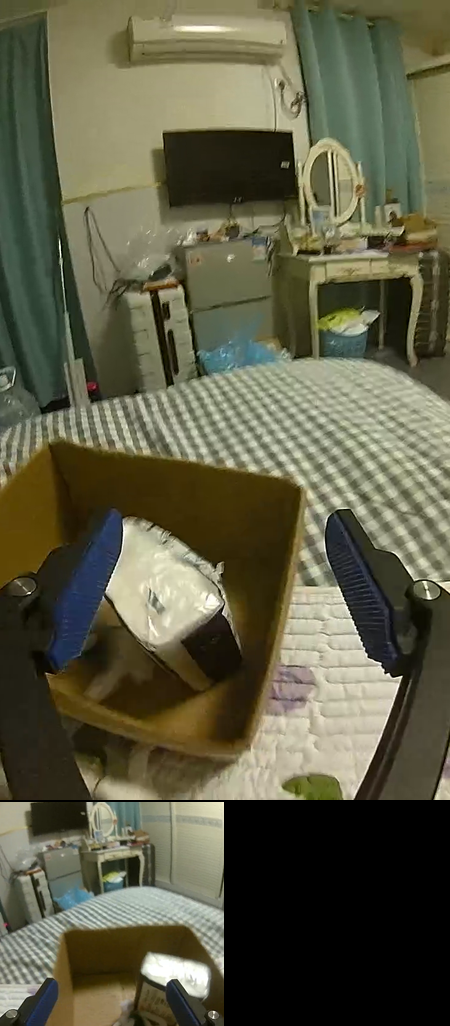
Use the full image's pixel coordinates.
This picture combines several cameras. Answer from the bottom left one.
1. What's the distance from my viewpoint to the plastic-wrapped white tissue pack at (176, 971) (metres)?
about 0.168 metres
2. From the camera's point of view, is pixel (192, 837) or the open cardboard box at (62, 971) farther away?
pixel (192, 837)
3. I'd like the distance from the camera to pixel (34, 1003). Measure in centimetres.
about 7.3 centimetres
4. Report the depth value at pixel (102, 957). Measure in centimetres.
about 27.4 centimetres
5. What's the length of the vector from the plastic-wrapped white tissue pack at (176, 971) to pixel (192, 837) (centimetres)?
about 226.5 centimetres
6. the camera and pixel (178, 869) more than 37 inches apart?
yes
